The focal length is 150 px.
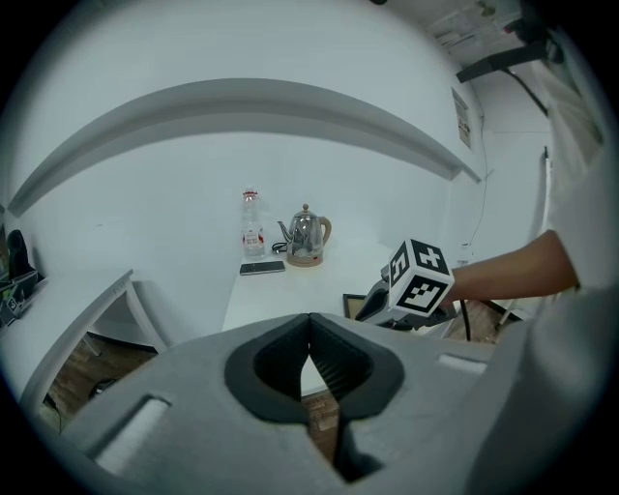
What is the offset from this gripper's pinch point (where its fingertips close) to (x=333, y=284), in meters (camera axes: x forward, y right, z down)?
(0.352, 0.068, 0.071)

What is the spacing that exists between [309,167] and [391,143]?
0.551m

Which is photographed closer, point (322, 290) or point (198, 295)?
point (322, 290)

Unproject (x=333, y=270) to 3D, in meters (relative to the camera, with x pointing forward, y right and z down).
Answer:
(0.555, 0.090, 0.091)

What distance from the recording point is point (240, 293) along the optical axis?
1.284 ft

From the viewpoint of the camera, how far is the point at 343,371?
0.068 meters

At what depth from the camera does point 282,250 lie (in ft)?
2.269

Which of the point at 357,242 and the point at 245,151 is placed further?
the point at 357,242

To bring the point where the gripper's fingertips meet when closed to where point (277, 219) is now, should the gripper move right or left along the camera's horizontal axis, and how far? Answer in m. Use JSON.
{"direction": "left", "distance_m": 0.162}

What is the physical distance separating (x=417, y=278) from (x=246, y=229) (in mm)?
574

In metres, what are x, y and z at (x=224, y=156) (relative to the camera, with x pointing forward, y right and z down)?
(0.517, -0.366, -0.391)

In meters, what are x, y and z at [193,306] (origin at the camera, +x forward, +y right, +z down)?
(0.674, -0.666, 0.348)

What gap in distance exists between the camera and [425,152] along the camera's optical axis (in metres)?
0.779

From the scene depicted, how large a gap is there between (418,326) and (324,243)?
52.9 centimetres

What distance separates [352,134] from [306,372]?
92.8 centimetres

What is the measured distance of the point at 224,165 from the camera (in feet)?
1.738

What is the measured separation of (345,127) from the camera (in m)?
0.609

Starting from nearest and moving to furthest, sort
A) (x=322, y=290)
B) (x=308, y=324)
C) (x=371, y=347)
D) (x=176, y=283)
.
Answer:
1. (x=371, y=347)
2. (x=308, y=324)
3. (x=322, y=290)
4. (x=176, y=283)

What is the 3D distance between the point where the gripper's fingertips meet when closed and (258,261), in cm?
54.0

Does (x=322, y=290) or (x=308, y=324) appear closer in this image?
(x=308, y=324)

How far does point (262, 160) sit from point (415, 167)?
96.7 cm

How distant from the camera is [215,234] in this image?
23.92 inches

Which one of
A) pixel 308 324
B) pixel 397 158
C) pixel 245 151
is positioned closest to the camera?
pixel 308 324

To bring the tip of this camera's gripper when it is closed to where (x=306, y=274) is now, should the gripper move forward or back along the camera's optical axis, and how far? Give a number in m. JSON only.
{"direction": "forward", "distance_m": 0.414}

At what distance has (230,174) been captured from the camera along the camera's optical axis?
549 mm

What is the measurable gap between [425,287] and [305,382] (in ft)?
0.729

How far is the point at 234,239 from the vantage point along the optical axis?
2.102 ft
